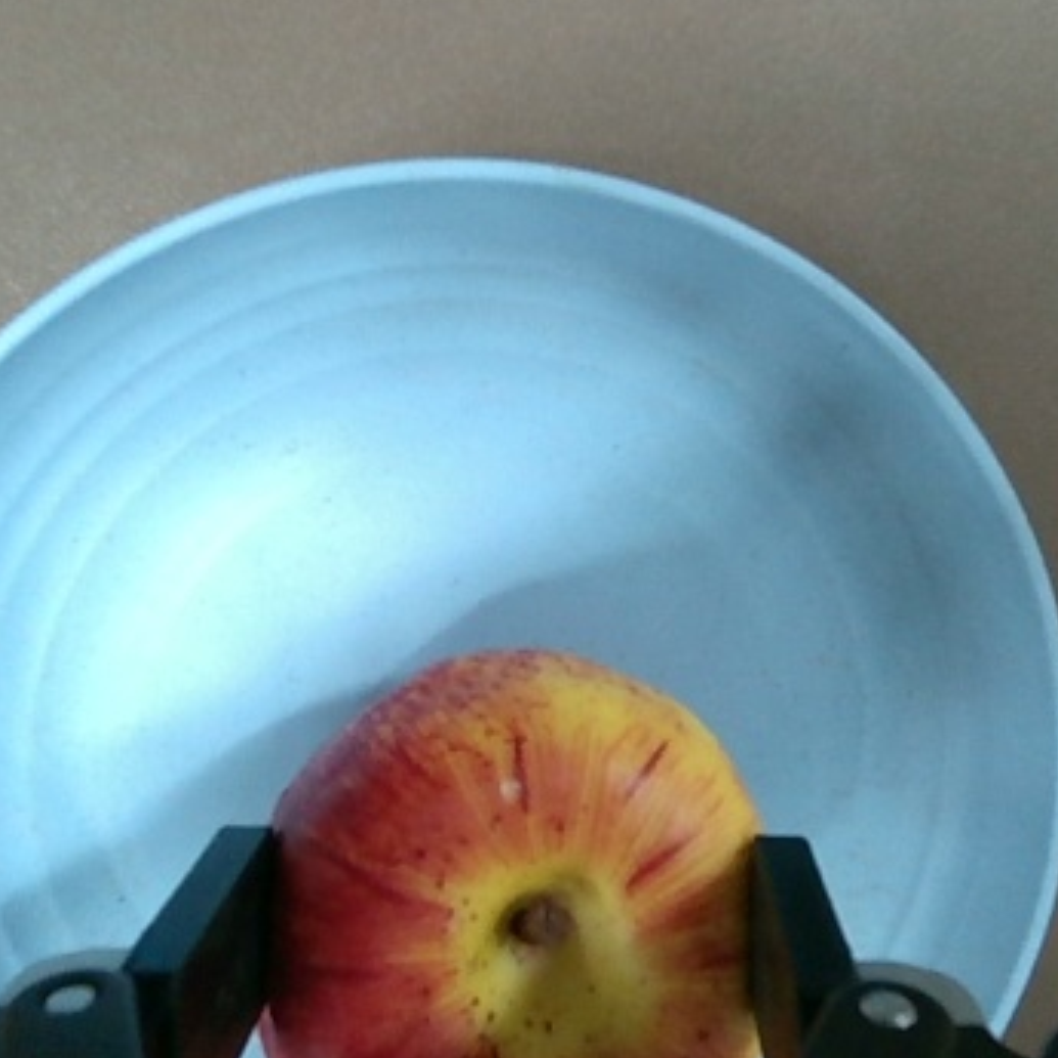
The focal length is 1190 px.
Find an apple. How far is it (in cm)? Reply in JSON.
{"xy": [510, 1019], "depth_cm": 13.3}
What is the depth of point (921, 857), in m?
0.208
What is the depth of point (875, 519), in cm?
20.1
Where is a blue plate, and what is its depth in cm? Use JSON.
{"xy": [363, 424], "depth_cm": 19.4}
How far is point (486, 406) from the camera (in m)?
0.197
